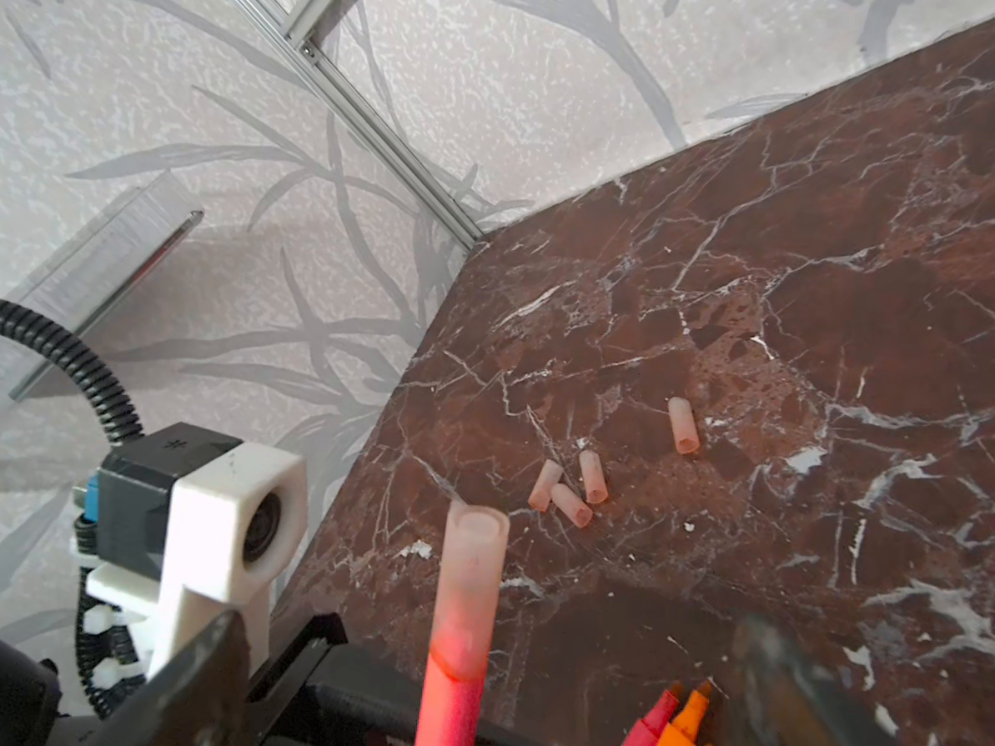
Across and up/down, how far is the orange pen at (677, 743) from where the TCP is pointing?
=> 98 millimeters to the right; 210 millimeters down
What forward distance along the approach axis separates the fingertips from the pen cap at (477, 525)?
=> 35 millimeters
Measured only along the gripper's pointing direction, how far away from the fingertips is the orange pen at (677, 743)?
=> 95 millimeters
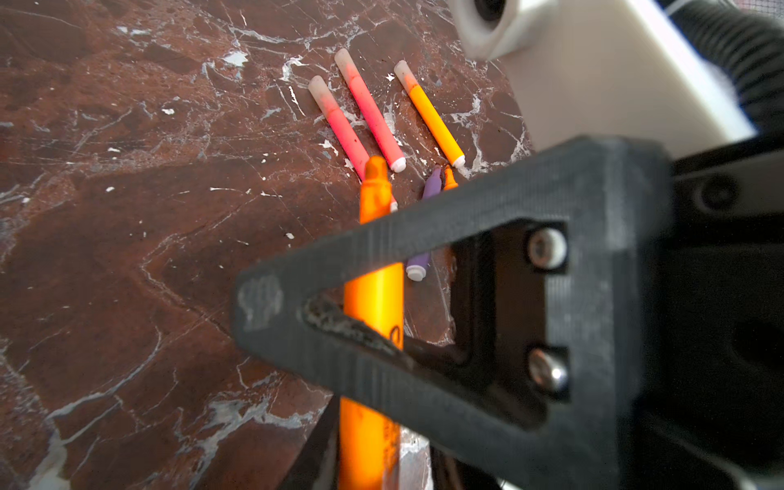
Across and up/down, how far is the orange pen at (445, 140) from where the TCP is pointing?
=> 62 millimeters to the right; 49 millimeters up
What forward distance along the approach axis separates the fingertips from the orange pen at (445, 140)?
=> 245 millimeters
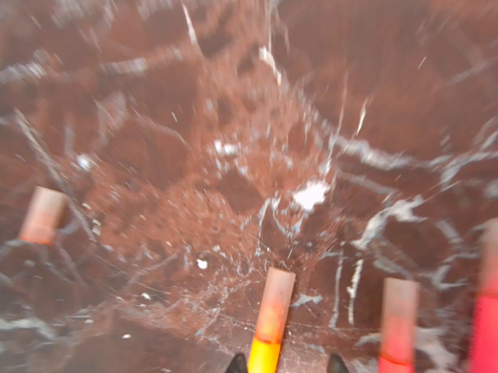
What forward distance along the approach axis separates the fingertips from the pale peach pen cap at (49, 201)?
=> 124 millimeters
